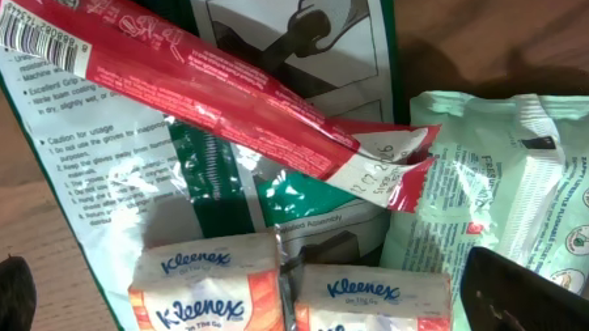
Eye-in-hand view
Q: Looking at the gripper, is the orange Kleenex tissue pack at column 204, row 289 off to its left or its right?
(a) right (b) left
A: b
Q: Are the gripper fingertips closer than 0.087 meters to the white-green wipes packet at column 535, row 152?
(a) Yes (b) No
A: b
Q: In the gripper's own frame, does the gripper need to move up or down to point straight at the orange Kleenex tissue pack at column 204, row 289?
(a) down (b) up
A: a
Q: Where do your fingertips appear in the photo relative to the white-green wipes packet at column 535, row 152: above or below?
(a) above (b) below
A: b
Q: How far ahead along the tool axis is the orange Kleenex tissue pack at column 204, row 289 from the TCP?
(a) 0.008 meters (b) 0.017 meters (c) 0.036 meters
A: c
